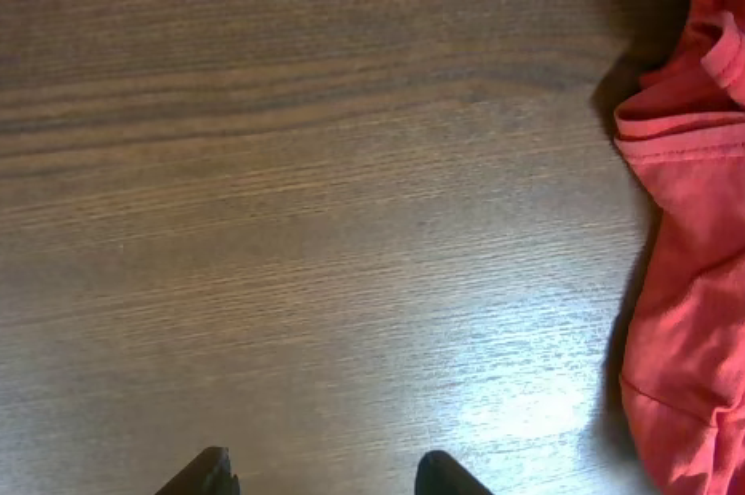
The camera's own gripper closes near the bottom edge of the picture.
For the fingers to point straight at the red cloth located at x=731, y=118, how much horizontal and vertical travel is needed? right 16.9cm; up 4.6cm
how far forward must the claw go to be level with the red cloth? around 15.3cm
